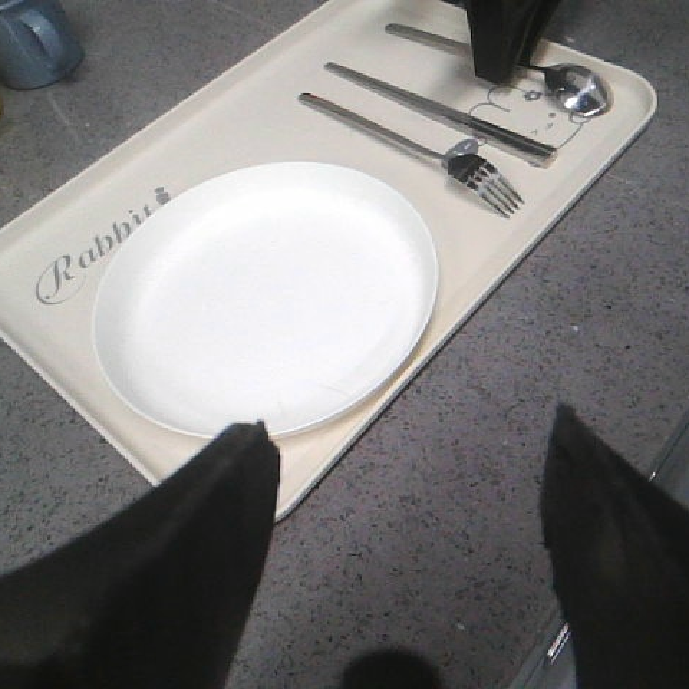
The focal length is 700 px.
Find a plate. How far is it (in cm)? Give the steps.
Pixel: (270, 297)
Edge pixels: (96, 299), (434, 299)
Apparent size = 434 - 96 = 338 px
Real size ≈ 18.1 cm
Distance = focal length * real size / apparent size = 700 * 18.1 / 338 = 37.5 cm
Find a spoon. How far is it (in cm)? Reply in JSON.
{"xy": [576, 86], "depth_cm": 46.1}
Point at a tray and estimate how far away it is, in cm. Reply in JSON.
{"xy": [27, 280], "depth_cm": 41.7}
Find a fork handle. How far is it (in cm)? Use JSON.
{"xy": [309, 99], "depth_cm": 49.3}
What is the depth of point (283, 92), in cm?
50.2
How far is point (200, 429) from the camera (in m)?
0.340
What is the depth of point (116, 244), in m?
0.428
